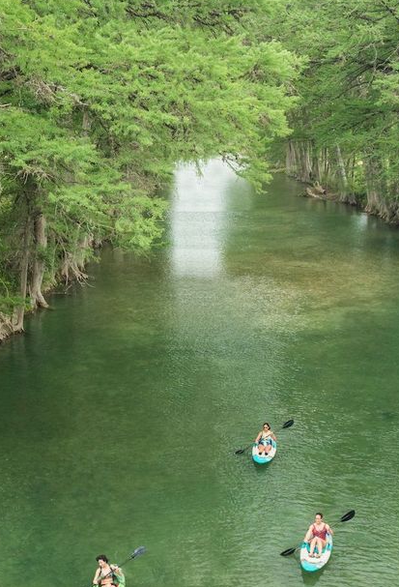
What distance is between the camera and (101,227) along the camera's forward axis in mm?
28558

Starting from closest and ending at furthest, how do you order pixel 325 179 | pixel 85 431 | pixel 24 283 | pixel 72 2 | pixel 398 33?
pixel 72 2, pixel 85 431, pixel 24 283, pixel 398 33, pixel 325 179

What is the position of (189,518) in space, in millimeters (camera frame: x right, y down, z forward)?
(-224, 5024, 17178)

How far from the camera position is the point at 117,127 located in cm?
1971

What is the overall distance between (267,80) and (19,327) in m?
13.5

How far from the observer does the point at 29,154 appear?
1770cm

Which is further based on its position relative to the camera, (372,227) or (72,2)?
(372,227)

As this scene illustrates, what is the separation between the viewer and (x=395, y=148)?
46.1 metres

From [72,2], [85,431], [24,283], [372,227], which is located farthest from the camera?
[372,227]

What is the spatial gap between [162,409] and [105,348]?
5921 millimetres

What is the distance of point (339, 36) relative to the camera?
4406 centimetres

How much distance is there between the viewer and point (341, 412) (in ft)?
75.0

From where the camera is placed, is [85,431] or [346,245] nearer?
[85,431]

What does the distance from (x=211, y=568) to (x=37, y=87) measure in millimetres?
11032

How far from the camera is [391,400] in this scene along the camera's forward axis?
2377cm

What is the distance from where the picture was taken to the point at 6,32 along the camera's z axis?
1583 centimetres

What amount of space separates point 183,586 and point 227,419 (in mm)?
7913

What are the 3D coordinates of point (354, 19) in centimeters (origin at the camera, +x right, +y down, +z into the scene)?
(864, -1532, 4298)

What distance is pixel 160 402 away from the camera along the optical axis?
77.0 feet

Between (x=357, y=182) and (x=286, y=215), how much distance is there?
6.61 meters

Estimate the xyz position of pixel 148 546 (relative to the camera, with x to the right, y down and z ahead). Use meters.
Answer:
(-1.08, 5.29, 16.04)

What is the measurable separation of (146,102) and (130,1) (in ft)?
16.1

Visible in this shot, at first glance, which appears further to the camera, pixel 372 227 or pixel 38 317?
pixel 372 227
